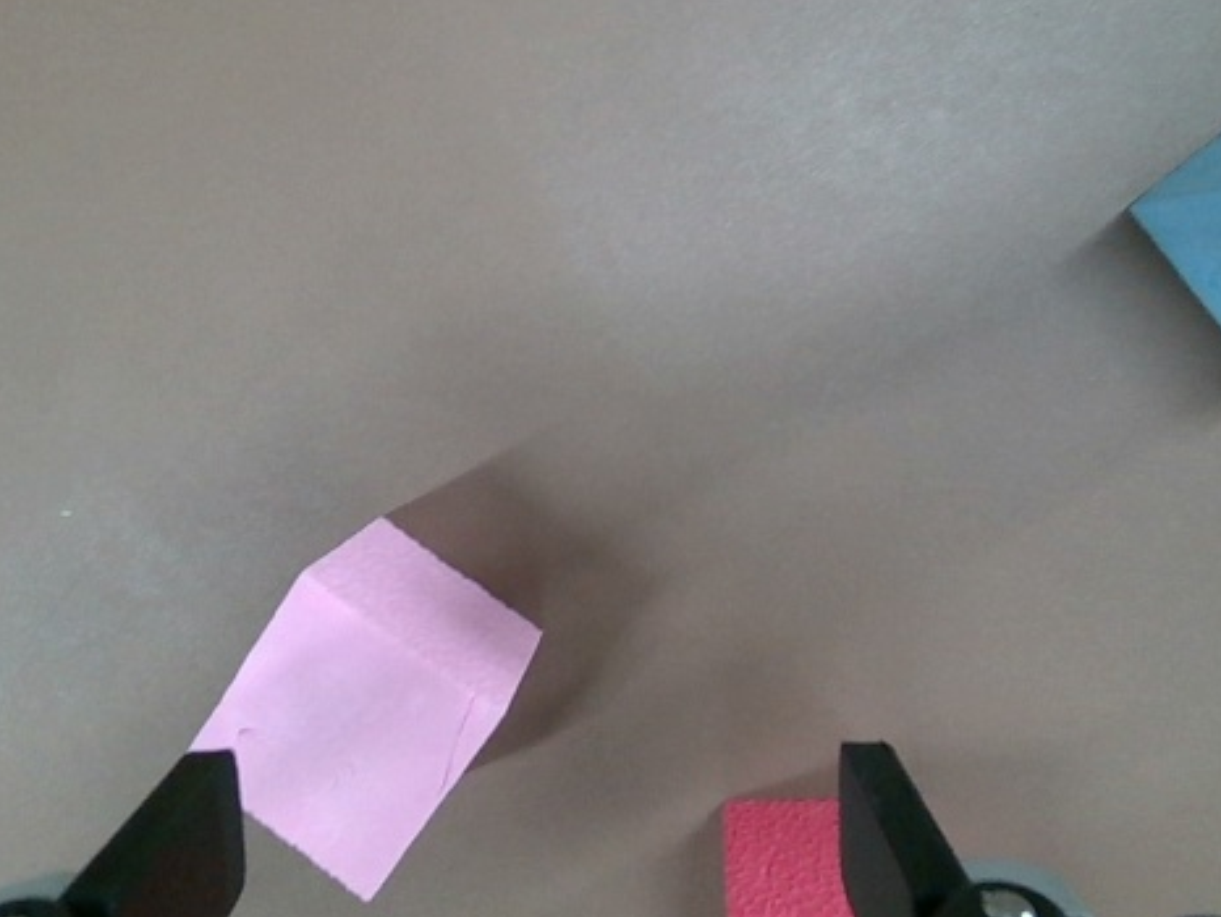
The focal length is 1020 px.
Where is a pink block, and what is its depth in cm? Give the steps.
Position in the image: (373, 700)
Opposite edges: (270, 827), (457, 571)
Size in pixels = sqrt((457 - 270)^2 + (827 - 571)^2) = 317 px
Actual size: about 8.2 cm
Distance = focal length * actual size / size in pixels = 1020 * 8.2 / 317 = 26.4 cm
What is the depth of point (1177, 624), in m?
0.283
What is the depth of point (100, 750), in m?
0.320
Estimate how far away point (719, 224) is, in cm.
28.2
